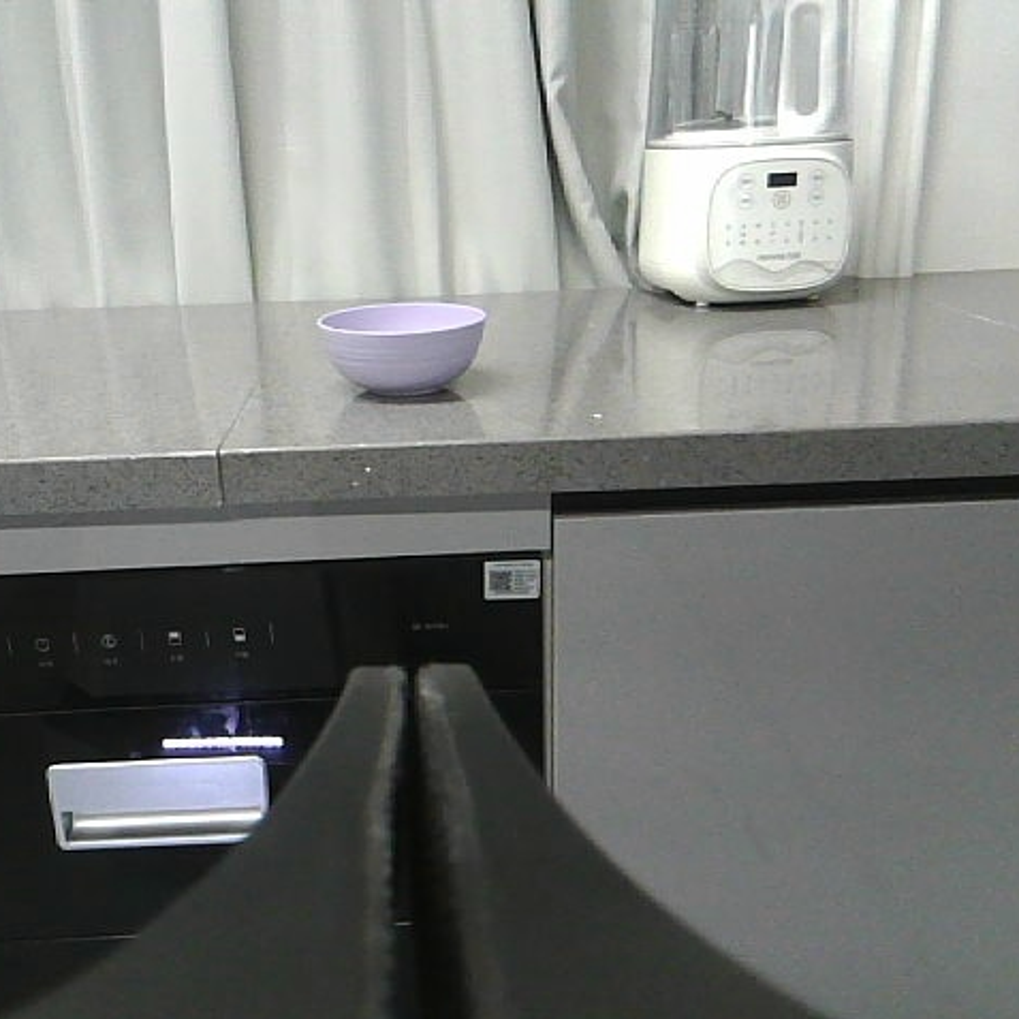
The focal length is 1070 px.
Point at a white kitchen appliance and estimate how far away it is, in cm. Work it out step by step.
Position in the image: (748, 144)
Edges: (646, 151), (851, 151)
Size in the image = 851 - 646 = 205 px
Actual size ≈ 20.7 cm
Depth = focal length · actual size / size in the image = 1070 · 20.7 / 205 = 108.0 cm
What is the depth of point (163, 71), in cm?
125.9
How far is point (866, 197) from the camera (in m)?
1.28
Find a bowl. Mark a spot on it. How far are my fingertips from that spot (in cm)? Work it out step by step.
Where the fingertips would meet: pixel (413, 745), depth ≈ 12.0 cm
Bowl: pixel (394, 347), depth ≈ 78.6 cm
Forward = object depth - fingertip depth = 78.6 - 12.0 = 66.6 cm
Right of the fingertips ≈ -1.4 cm
Down from the fingertips ≈ -12.7 cm
Straight-line distance = √(forward² + right² + down²) = √(66.6² + (-1.4)² + (-12.7)²) = 67.8 cm
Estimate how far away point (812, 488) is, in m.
0.75
